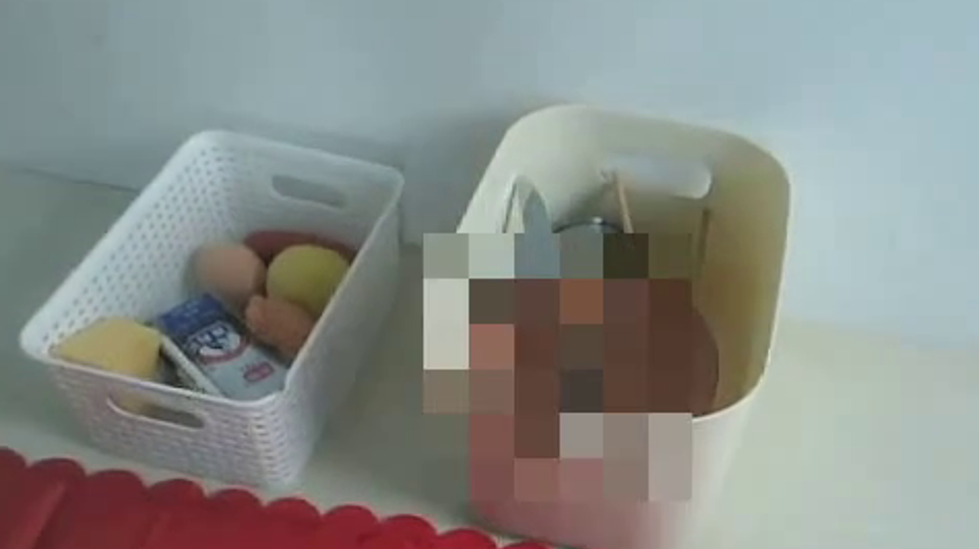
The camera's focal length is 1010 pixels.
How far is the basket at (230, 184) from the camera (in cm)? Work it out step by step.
True span ≈ 23.0 cm
Edges: (129, 457), (309, 148)
Span in the image = √((309 - 129)² + (457 - 148)²) = 358 px
Distance from the camera = focal length × true span / span in the image = 1010 × 23.0 / 358 = 64.9 cm
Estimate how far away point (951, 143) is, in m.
0.607
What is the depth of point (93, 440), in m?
0.609
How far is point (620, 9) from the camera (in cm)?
58.5
